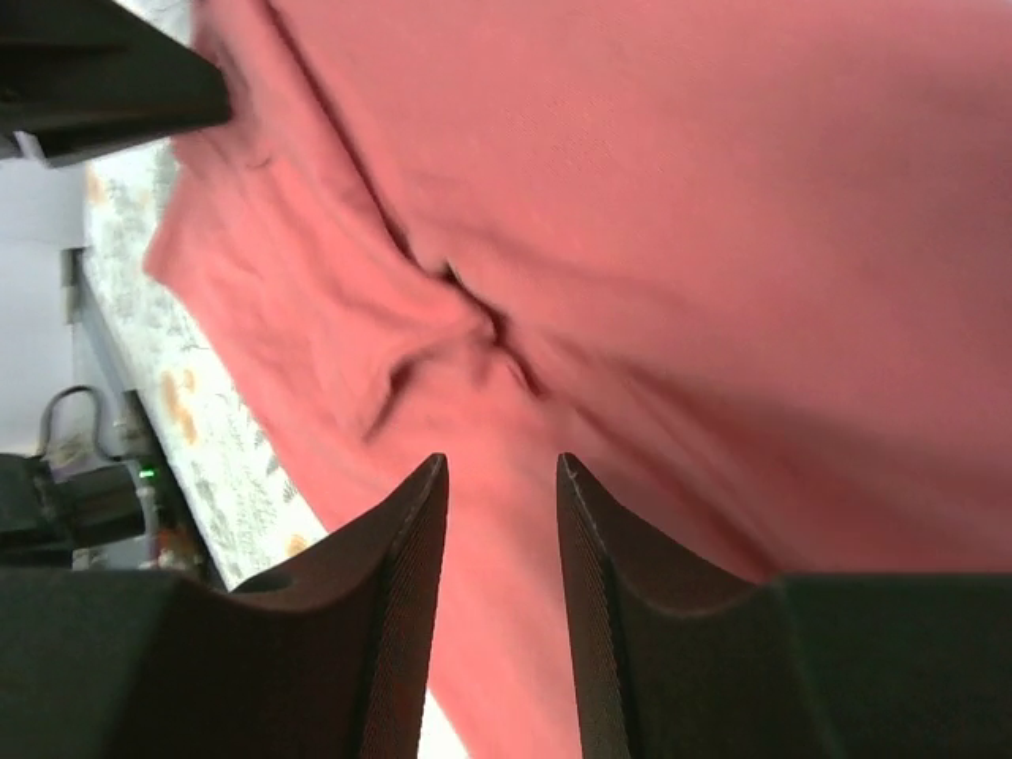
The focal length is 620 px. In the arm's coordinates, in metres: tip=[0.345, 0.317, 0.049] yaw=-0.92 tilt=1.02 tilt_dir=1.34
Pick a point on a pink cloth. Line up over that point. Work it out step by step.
Pink cloth: pixel (687, 244)
Spot straight below the gripper: (579, 445)
Error right in the picture ≈ 0.030 m
Error up in the picture ≈ 0.053 m
Picture right, in the arm's axes = (cos(yaw), sin(yaw)) = (cos(-0.92), sin(-0.92)) = (0.606, -0.796)
Picture up, in the arm's axes = (-sin(yaw), cos(yaw)) = (0.796, 0.606)
Move = error right × picture right + error up × picture up = 0.030 × (0.606, -0.796) + 0.053 × (0.796, 0.606) = (0.060, 0.008) m
New position = tip + move = (0.345, 0.317) + (0.060, 0.008) = (0.405, 0.325) m
Distance to move = √(0.060² + 0.008²) = 0.061 m
Lined up to begin with (within 0.02 m)? 0.061 ≥ 0.02, so no
